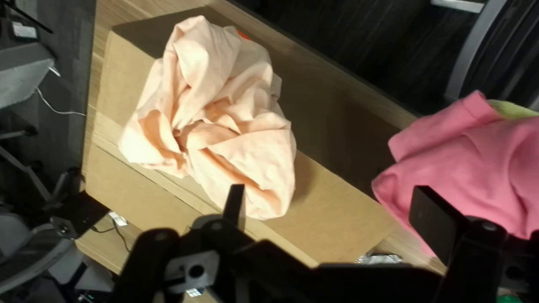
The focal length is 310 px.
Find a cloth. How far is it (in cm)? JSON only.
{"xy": [208, 133], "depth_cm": 36.3}
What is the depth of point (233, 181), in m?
0.387
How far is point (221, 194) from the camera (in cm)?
41.1
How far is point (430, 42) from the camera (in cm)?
114.4
